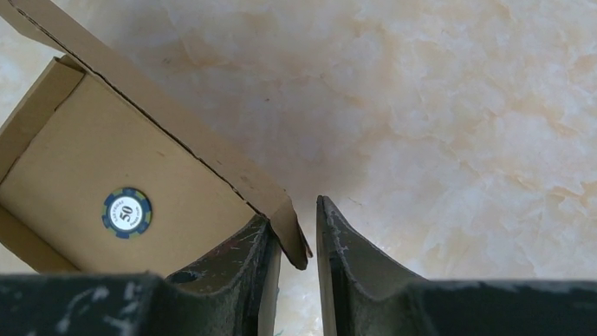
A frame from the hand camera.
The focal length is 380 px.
For horizontal centring in the image, the blue poker chip has to move to the right.
The vertical direction in the picture that takes the box at x=98, y=137 to the blue poker chip is down.
The direction the box at x=98, y=137 must move sideways to be horizontally centred in the image is right.
